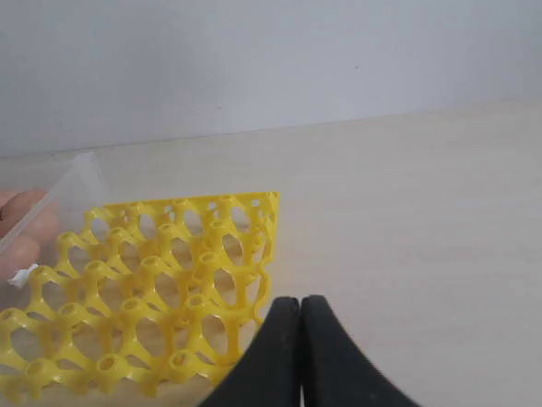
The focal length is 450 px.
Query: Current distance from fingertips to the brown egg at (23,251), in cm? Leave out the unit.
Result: 38.3
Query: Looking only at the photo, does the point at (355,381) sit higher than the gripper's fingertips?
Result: no
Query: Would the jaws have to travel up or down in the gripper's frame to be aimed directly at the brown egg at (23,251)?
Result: down
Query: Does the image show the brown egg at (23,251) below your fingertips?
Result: no
